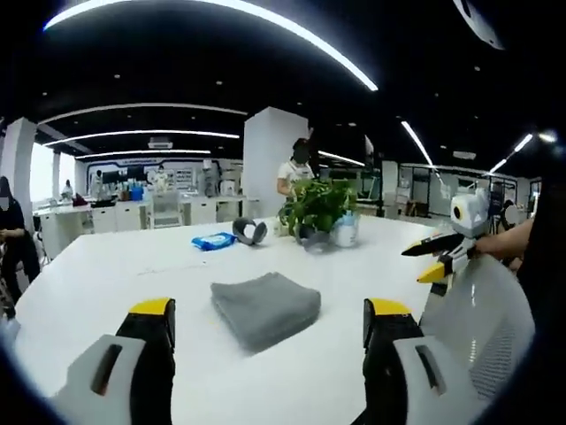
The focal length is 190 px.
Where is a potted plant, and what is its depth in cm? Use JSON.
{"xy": [319, 204], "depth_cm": 79.1}
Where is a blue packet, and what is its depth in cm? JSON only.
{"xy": [213, 243], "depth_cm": 72.2}
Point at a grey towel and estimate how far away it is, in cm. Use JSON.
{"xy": [266, 309], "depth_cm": 30.9}
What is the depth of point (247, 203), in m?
3.565
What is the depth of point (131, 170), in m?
4.420
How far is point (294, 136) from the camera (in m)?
3.765
